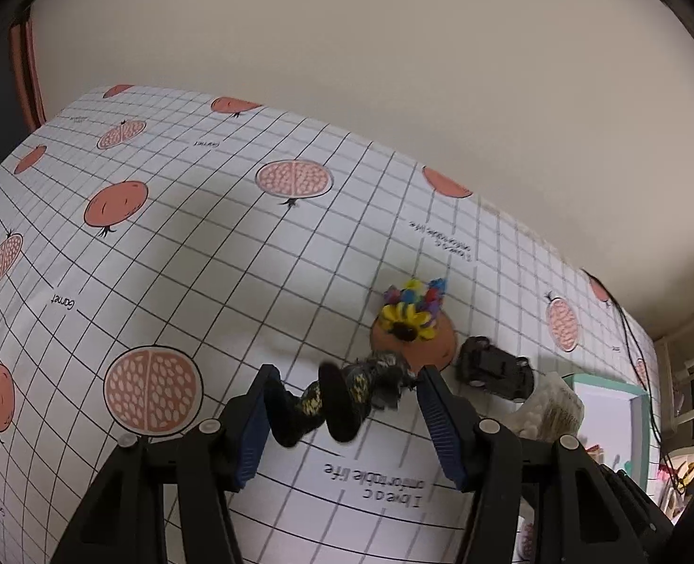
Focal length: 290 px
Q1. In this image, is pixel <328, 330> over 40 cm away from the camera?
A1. no

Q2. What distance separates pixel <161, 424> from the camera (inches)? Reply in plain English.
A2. The distance from the camera to pixel <161, 424> is 5.1 in.

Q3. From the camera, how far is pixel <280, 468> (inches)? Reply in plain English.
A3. The range from the camera to pixel <280, 468> is 5.3 in.

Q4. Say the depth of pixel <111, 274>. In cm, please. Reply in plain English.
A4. Pixel <111, 274> lies at roughly 16.5 cm from the camera.

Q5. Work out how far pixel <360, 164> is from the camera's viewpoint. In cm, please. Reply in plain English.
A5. The z-distance from the camera to pixel <360, 164> is 28.9 cm.

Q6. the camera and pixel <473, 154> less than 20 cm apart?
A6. no

